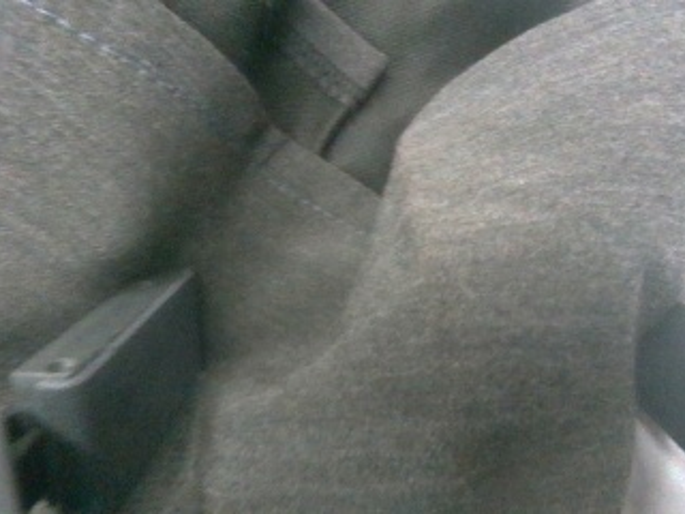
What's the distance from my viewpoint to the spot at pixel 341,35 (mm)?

117 mm

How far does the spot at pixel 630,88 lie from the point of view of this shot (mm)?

74 mm

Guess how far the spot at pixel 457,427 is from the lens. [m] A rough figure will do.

0.07 m

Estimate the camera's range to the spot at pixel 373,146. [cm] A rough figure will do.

12 cm

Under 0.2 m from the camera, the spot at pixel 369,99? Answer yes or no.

yes

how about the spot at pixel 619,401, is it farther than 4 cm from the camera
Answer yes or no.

yes

